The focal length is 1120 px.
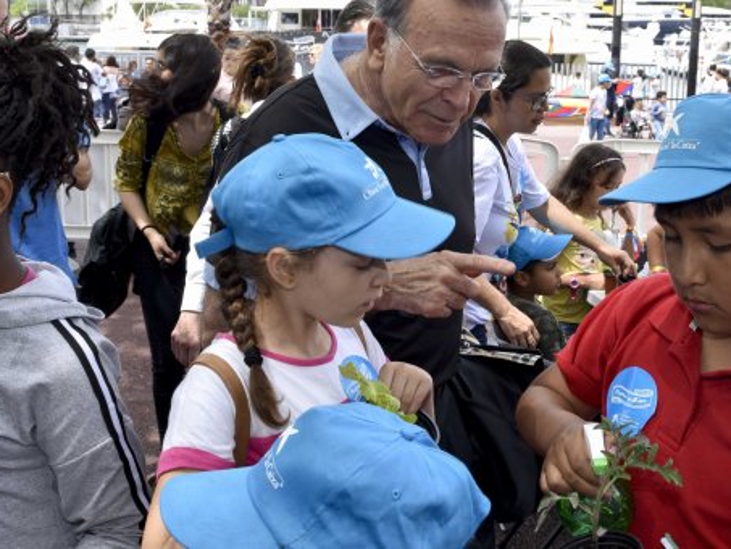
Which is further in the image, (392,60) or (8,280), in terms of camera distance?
(392,60)

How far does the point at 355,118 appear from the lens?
9.55ft

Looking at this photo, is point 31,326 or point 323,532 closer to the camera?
point 323,532

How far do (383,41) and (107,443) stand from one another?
1350mm

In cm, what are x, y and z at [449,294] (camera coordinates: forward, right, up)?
(253, 19, -5)

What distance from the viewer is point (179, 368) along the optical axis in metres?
4.99

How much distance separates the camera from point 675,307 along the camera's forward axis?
2287 millimetres

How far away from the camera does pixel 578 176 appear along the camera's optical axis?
21.0 feet

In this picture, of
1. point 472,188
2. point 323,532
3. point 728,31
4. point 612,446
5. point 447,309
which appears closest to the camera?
point 323,532

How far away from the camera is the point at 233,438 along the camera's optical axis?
2.10m

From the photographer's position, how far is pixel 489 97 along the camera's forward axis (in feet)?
16.8

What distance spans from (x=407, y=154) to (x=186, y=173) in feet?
8.00

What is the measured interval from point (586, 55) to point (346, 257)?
3844cm

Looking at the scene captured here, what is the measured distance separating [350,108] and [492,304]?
28.4 inches

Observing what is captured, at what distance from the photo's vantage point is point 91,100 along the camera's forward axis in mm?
2543

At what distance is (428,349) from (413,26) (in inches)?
33.4

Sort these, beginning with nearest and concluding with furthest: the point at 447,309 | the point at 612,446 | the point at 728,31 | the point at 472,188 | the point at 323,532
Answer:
the point at 323,532 → the point at 612,446 → the point at 447,309 → the point at 472,188 → the point at 728,31

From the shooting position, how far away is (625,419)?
7.27ft

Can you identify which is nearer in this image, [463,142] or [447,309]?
[447,309]

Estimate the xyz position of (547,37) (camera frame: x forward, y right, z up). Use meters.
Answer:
(33.79, 5.54, 7.18)

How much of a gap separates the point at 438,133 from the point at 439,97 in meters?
0.10

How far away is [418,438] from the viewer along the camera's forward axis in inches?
66.8

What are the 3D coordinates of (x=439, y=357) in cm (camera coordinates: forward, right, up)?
(302, 20, -23)
